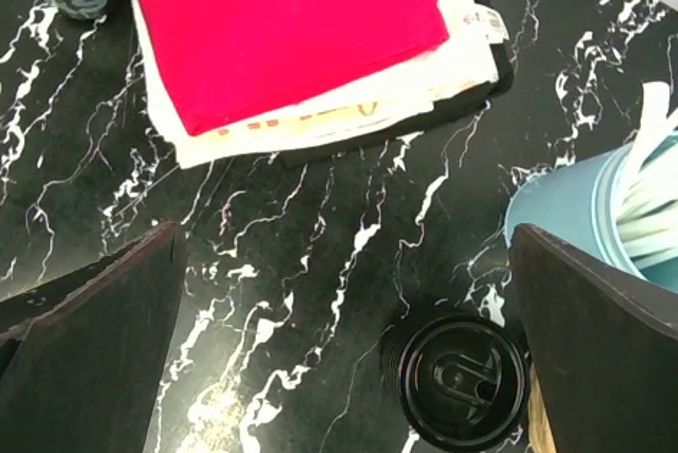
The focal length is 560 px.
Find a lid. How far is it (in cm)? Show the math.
Location: (464, 370)
Edges: (463, 317), (463, 452)
Size in the image = 452 - 317 = 135 px
Real size: about 8.6 cm
Depth = focal length * real size / size in the image = 560 * 8.6 / 135 = 35.7 cm
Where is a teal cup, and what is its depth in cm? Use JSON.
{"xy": [566, 200], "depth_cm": 39.6}
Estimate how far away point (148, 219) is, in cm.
44.8
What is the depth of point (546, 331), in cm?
12.3
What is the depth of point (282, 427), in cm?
43.4
